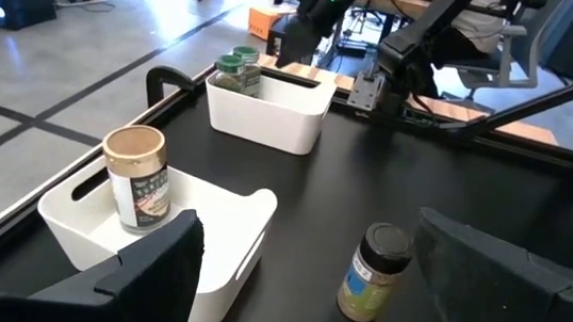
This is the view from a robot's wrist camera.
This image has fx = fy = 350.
Measured only along the gripper's pointing direction, how far away from the fingertips is the tan-capped spice jar at pixel (134, 144)? Report lengths in millimetres. Answer in JSON. Answer: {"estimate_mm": 245}
Relative to my gripper, is the tan-capped spice jar at pixel (134, 144) on the left or the right? Answer in JSON. Answer: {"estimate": "left"}
